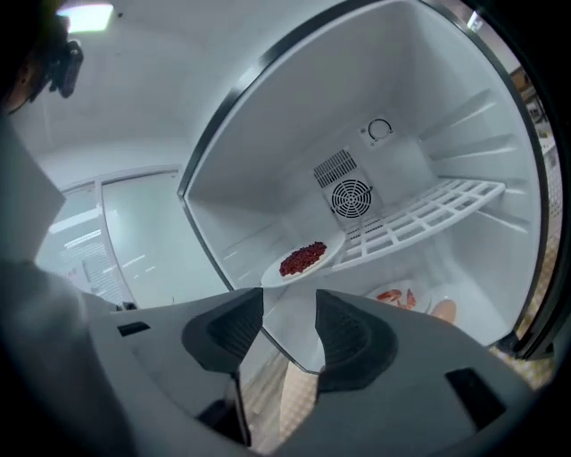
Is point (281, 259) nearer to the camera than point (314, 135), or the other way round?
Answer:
Point (314, 135).
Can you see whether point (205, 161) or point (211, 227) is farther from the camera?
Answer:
Point (211, 227).
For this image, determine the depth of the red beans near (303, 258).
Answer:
203 mm.
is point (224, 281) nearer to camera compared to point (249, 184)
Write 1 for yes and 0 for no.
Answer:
1
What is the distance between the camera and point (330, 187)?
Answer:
282 mm.
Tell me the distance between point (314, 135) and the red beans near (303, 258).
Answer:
215 mm.
